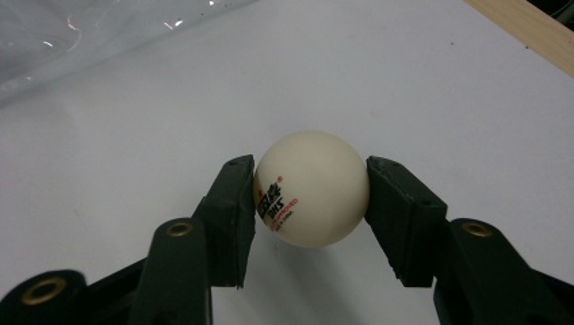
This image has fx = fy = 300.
Along the camera's viewing axis, the spot at pixel (284,244) is 13.4 centimeters out.
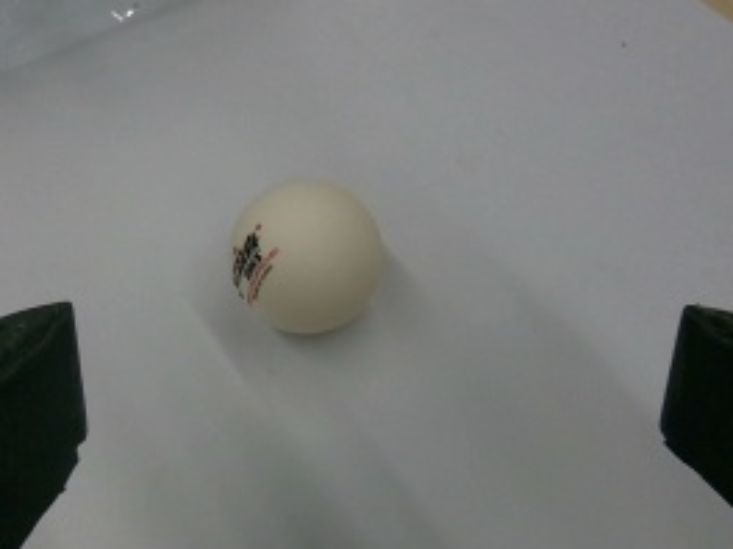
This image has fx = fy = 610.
Along the camera's viewing axis, the spot at pixel (453,342) is 17.0 centimeters out.
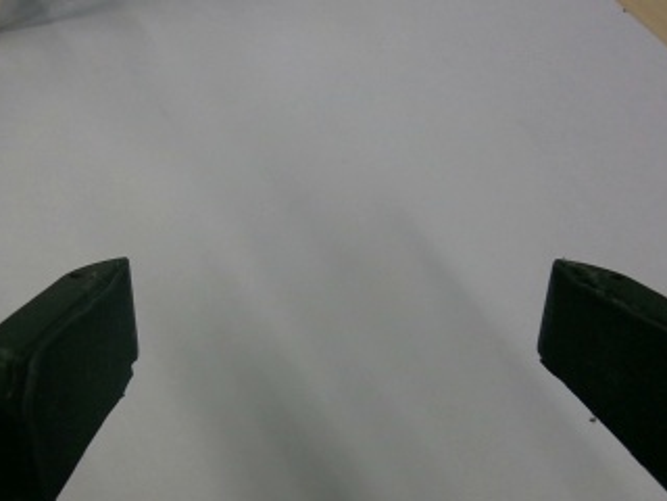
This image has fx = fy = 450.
Along the camera's viewing axis, the spot at pixel (565,107) is 26.6 centimeters out.
